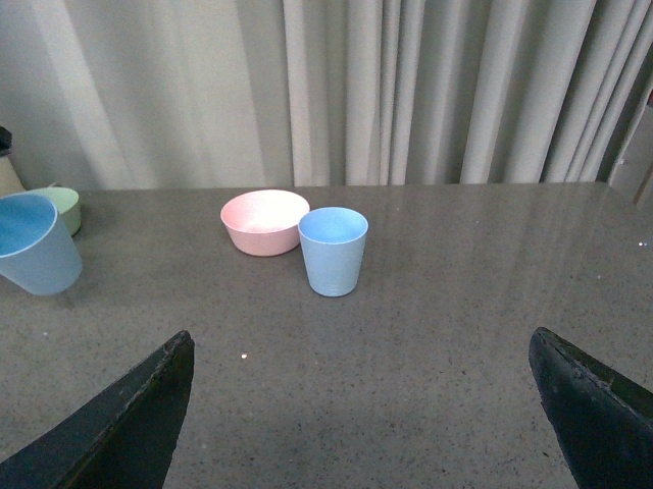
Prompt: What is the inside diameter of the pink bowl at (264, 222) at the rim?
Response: ~11 centimeters

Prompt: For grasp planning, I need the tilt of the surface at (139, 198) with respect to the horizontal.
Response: ~0°

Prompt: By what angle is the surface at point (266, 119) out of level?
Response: ~86°

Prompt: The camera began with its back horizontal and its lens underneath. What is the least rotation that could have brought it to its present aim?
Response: ~57°

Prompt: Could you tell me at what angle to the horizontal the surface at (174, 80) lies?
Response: ~86°

